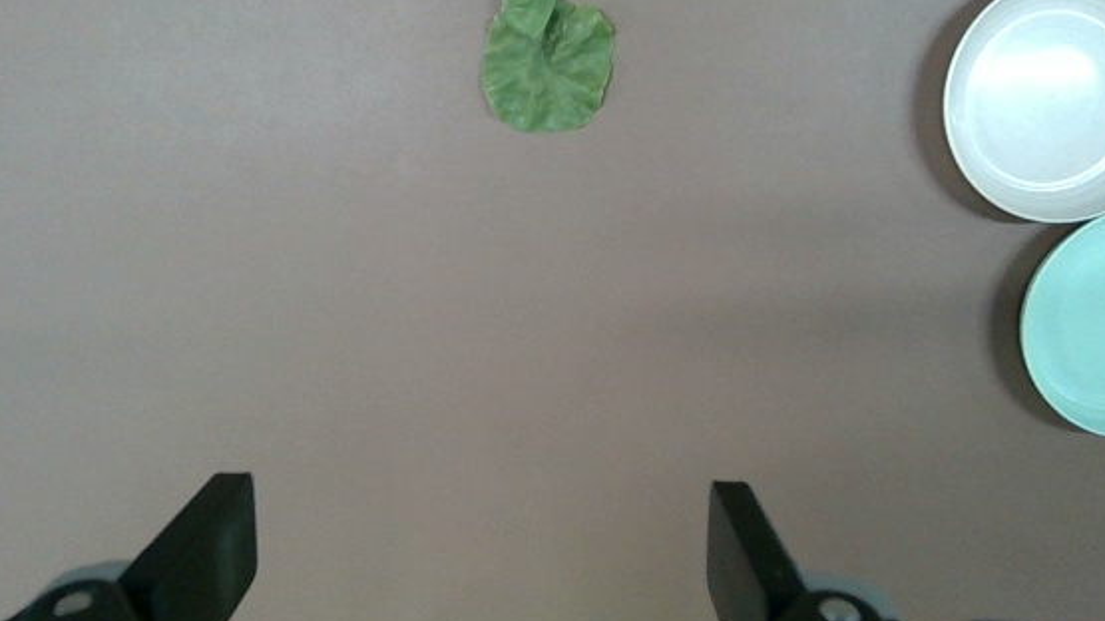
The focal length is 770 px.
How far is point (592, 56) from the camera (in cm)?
62.2
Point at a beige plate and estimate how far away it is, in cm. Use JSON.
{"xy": [1056, 92], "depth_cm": 61.6}
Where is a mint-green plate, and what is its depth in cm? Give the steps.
Location: (1104, 323)
Edge pixels: (1090, 223), (1090, 430)
Apparent size = 430 − 223 = 207 px
Real size ≈ 17.3 cm
Distance from the camera = focal length × real size / apparent size = 770 × 17.3 / 207 = 64.4 cm
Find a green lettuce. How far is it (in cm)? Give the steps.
Location: (548, 58)
Edge pixels: (489, 31), (614, 45)
Apparent size = √((614 − 489)² + (45 − 31)²) = 126 px
Real size ≈ 10.1 cm
Distance from the camera = focal length × real size / apparent size = 770 × 10.1 / 126 = 61.7 cm
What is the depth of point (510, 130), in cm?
63.8
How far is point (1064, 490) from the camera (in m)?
0.670
